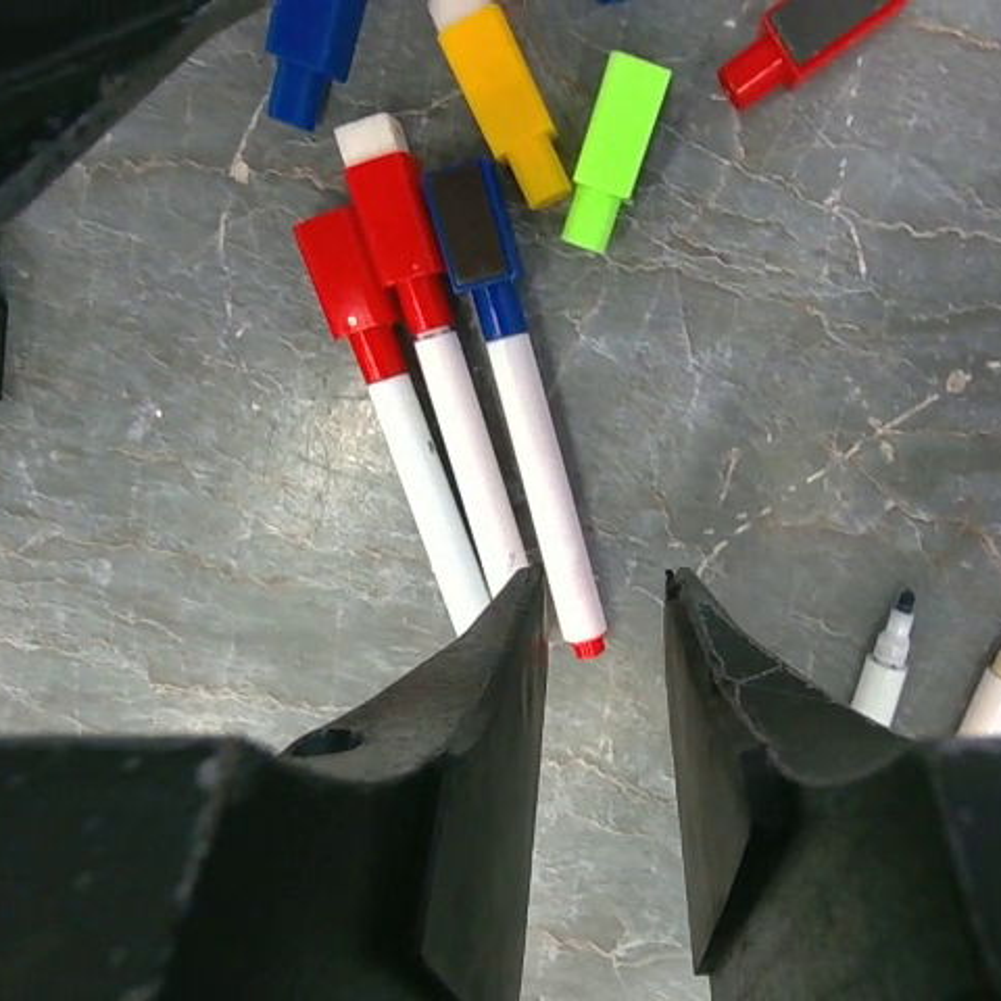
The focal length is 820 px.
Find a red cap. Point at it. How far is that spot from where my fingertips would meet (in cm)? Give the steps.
Where the fingertips would meet: pixel (604, 595), depth ≈ 14.9 cm
Red cap: pixel (357, 307), depth ≈ 16.0 cm
Forward = object depth − fingertip depth = 16.0 − 14.9 = 1.1 cm
Right of the fingertips ≈ -4.9 cm
Down from the fingertips ≈ -5.5 cm
Total distance = √(forward² + right² + down²) = √(1.1² + (-4.9)² + (-5.5)²) = 7.4 cm
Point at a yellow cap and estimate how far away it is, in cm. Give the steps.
Pixel: (482, 51)
Opposite edges: (479, 123), (539, 95)
Span in pixels = √((539 − 479)² + (123 − 95)²) = 66 px
Real span ≈ 1.2 cm
Distance from the camera = focal length × real span / span in pixels = 820 × 1.2 / 66 = 14.9 cm
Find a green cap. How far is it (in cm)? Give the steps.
Pixel: (637, 84)
Opposite edges: (581, 247), (643, 61)
Span in pixels = √((643 − 581)² + (247 − 61)²) = 196 px
Real span ≈ 3.4 cm
Distance from the camera = focal length × real span / span in pixels = 820 × 3.4 / 196 = 14.2 cm
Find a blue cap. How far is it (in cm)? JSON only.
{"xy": [311, 32], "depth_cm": 15.0}
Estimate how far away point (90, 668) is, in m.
0.197
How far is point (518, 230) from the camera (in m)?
0.166
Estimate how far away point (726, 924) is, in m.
0.075
